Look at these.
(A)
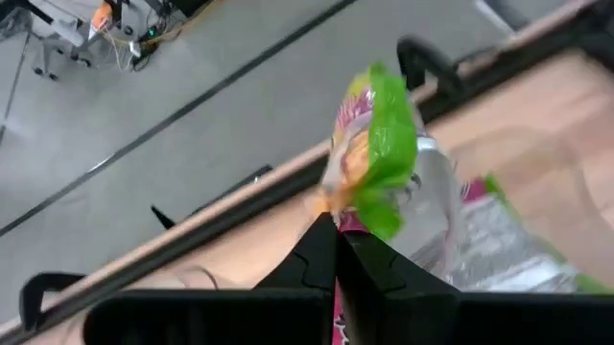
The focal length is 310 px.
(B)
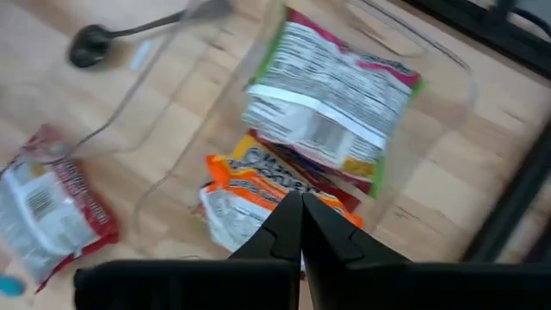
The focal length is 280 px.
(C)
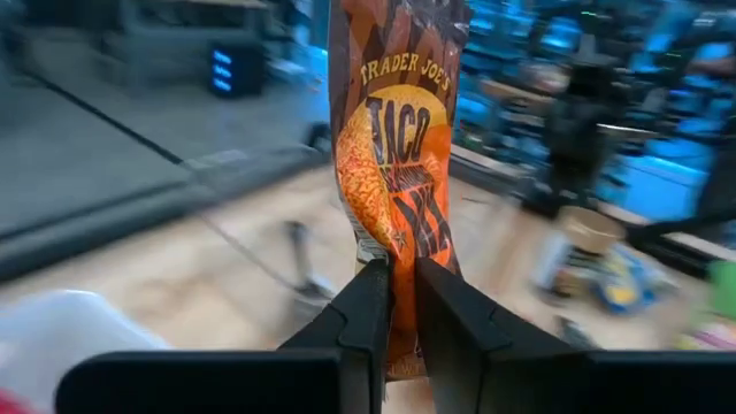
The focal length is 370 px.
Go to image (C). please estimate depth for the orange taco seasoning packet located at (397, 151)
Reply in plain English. The depth is 0.11 metres.
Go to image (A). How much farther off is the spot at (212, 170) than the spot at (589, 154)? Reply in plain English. I'd say 1.44 metres.
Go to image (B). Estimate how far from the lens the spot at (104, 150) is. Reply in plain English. Maybe 0.33 metres.
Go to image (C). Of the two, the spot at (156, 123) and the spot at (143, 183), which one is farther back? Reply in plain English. The spot at (156, 123), I'd say.
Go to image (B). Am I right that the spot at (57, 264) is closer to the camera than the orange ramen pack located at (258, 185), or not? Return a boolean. false
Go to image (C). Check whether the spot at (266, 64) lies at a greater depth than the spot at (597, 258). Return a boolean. true
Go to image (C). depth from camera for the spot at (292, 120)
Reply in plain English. The camera is 3.56 metres from the spot at (292, 120).
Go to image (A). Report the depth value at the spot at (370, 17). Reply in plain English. 1.67 metres.
